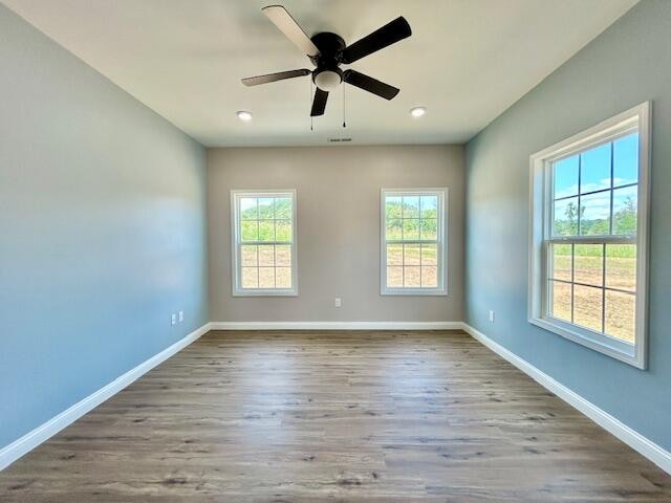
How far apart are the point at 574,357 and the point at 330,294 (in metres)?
2.78

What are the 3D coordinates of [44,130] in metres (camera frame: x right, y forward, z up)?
(-1.93, 1.93, 0.80)

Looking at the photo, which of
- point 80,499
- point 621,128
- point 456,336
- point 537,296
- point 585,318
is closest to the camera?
point 80,499

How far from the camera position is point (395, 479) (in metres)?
1.58

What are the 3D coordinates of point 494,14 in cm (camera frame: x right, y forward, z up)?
(98, 180, 147)

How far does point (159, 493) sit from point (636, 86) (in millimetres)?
3544

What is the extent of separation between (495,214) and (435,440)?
2.56 meters

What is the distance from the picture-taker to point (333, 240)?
13.9 ft

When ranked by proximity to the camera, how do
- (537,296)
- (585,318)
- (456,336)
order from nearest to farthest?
1. (585,318)
2. (537,296)
3. (456,336)

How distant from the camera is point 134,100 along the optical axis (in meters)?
2.77

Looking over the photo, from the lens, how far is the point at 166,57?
2.19 meters

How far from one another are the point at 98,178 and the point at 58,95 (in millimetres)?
591

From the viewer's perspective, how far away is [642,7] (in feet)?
5.55

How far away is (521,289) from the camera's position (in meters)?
2.93

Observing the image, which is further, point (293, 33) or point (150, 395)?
point (150, 395)

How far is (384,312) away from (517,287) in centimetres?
178

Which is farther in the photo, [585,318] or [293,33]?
[585,318]

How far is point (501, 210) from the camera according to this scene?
129 inches

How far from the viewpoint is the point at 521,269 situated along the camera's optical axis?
9.62 feet

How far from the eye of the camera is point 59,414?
6.57 ft

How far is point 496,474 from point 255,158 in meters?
4.22

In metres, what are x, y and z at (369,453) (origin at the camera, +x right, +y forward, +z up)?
(0.21, 1.78, -1.23)
